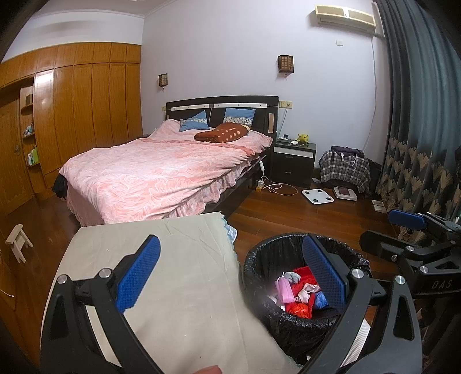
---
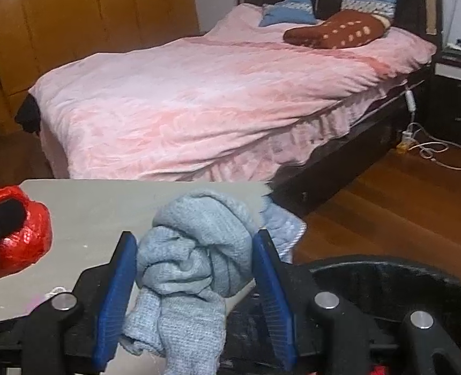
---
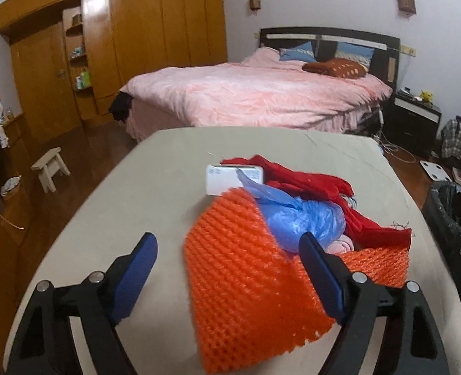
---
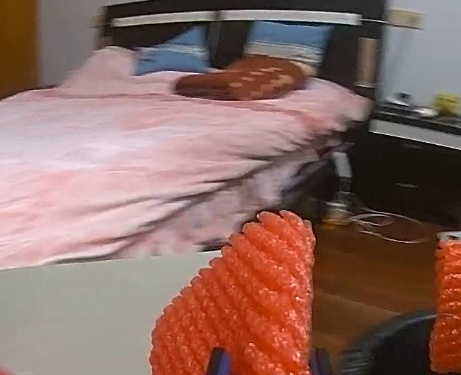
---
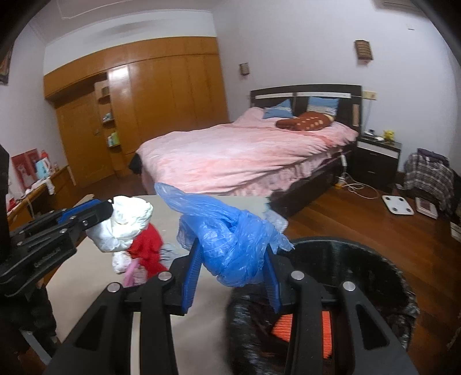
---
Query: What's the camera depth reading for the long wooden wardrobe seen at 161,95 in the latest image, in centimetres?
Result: roughly 271 cm
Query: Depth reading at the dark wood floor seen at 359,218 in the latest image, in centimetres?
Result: roughly 105 cm
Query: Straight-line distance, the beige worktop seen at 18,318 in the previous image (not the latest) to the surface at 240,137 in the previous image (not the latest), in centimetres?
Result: roughly 88 cm
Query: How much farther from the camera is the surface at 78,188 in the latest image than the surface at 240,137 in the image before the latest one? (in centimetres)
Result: 153 cm
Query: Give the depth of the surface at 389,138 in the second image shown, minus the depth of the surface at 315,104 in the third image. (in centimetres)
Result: 72 cm
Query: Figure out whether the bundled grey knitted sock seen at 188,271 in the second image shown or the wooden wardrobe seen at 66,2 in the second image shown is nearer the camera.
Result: the bundled grey knitted sock
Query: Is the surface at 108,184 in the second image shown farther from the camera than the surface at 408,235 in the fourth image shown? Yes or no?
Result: no
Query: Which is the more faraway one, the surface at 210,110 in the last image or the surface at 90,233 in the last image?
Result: the surface at 210,110 in the last image
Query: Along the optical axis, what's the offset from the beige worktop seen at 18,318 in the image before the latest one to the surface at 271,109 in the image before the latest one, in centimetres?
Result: roughly 113 cm
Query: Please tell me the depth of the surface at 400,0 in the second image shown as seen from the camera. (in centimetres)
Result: roughly 159 cm
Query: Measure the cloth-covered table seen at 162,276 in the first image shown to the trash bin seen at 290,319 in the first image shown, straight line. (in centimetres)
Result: roughly 31 cm
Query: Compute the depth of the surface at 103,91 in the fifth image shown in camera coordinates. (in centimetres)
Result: roughly 215 cm
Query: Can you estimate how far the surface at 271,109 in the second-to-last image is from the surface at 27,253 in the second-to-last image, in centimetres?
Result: roughly 108 cm
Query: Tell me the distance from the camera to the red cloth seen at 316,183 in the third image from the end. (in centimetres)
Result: roughly 19 cm
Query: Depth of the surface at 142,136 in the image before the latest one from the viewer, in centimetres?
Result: roughly 108 cm
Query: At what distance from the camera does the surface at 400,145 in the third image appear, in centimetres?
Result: roughly 141 cm
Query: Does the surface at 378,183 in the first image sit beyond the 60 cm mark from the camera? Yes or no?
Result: yes
